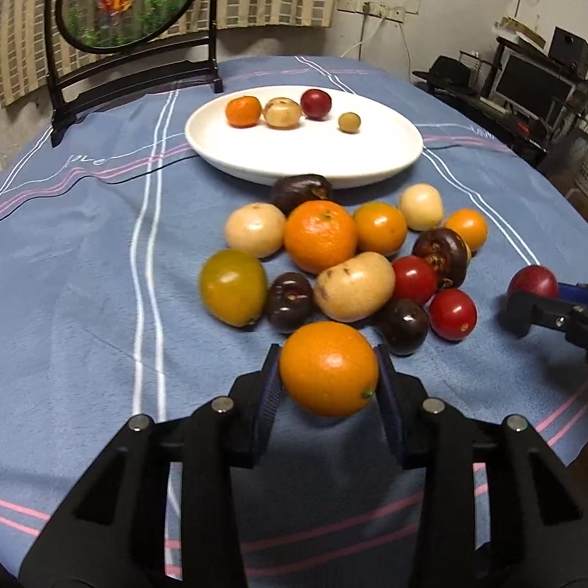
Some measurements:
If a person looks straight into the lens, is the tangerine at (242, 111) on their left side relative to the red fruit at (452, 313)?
No.
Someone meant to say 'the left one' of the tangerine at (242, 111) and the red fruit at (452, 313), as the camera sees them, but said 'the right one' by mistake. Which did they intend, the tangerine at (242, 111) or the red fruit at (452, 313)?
The tangerine.
